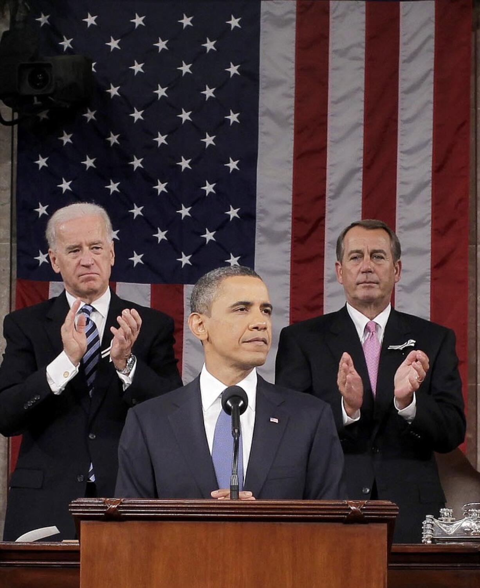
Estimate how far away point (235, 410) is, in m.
7.270
